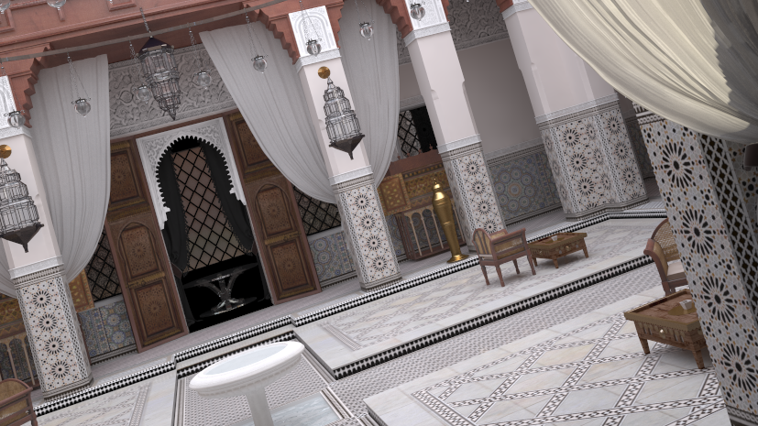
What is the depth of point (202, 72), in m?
4.363
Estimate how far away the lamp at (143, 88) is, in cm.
431.8
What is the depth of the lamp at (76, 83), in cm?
419.3
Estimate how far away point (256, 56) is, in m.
4.409
